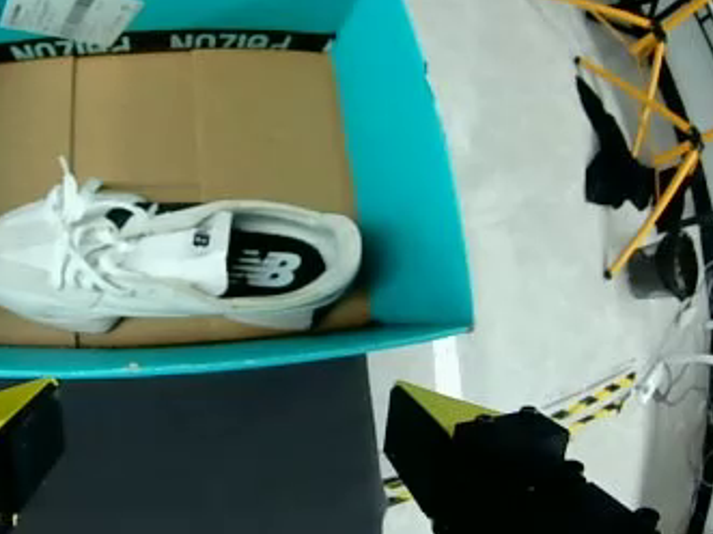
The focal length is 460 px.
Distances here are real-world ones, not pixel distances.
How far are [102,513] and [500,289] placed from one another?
133.8 centimetres

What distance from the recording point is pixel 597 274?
5.426 feet

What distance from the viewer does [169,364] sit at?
206 millimetres

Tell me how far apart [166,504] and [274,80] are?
401mm

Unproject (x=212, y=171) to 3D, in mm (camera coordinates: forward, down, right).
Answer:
(374, -83, -123)

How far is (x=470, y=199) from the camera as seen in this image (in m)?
1.451

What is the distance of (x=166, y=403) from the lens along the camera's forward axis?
13.49 inches

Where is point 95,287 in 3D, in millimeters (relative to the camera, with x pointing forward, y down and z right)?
(253, 15, -162)

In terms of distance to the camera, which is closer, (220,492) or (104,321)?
(104,321)

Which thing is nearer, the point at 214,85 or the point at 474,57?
the point at 214,85

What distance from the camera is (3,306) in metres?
0.265

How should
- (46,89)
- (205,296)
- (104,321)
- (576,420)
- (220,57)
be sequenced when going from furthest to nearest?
(576,420) → (220,57) → (46,89) → (104,321) → (205,296)

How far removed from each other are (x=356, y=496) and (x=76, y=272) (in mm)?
317

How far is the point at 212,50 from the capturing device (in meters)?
0.384

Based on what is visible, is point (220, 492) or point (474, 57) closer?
point (220, 492)

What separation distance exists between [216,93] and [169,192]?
10.5cm

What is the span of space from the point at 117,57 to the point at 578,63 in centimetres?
210.6

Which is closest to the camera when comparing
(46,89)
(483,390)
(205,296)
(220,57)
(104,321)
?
(205,296)

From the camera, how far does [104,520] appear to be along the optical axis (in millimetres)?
308

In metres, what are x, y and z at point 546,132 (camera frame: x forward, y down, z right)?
(1.645, -0.494, 0.776)

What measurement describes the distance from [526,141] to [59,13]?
1614mm

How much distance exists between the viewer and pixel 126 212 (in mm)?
280

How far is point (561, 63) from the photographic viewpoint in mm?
1775
